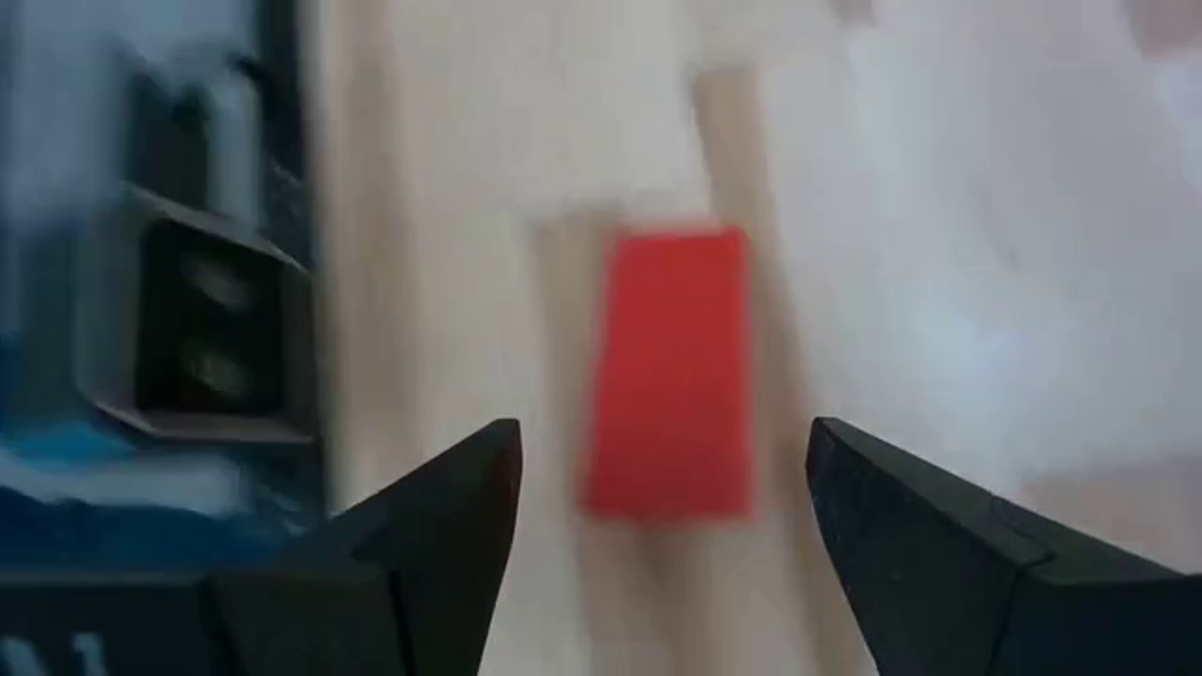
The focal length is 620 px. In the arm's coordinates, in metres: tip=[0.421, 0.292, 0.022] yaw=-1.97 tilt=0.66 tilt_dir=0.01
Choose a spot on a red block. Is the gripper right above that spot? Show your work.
Red block: at (669, 367)
Going straight down, the gripper lands at: (691, 453)
Error right in the image ≈ -0.002 m
Error up in the image ≈ 0.017 m
Image right, in the arm's axes = (cos(yaw), sin(yaw)) = (cos(-1.97), sin(-1.97)) = (-0.389, -0.921)
Image up, in the arm's axes = (-sin(yaw), cos(yaw)) = (0.921, -0.389)
Move = error right * image right + error up * image up = -0.002 * (-0.389, -0.921) + 0.017 * (0.921, -0.389) = (0.016, -0.005) m
New position = tip + move = (0.421, 0.292) + (0.016, -0.005) = (0.437, 0.287) m
Distance to move = sqrt(0.016^2 + (-0.005)^2) = 0.017 m
Lined up (within 0.02 m)? 0.017 < 0.02, so yes
